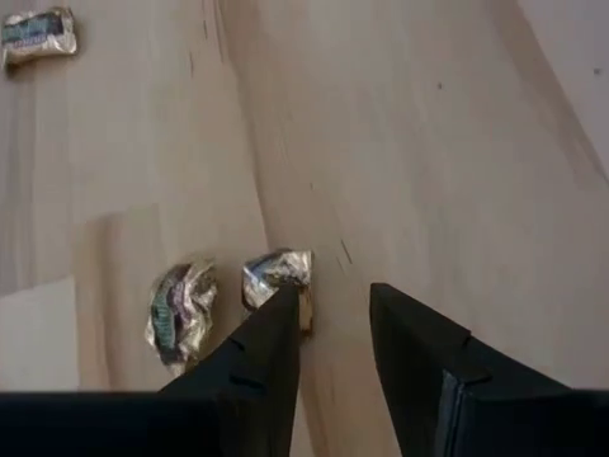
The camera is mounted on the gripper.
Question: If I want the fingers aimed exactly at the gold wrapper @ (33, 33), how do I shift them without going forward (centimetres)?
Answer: Just 15.4cm to the left and 8.2cm up.

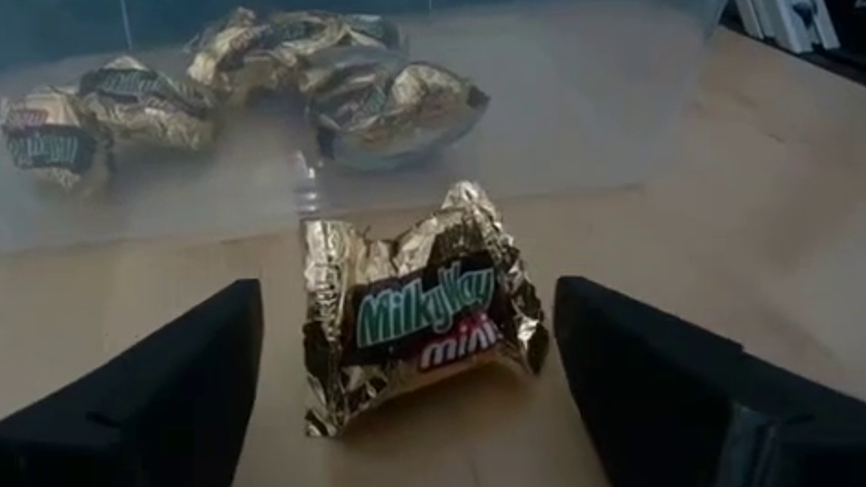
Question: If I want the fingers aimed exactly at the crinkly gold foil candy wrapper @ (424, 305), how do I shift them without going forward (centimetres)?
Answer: Just 0.3cm to the right and 0.5cm up.

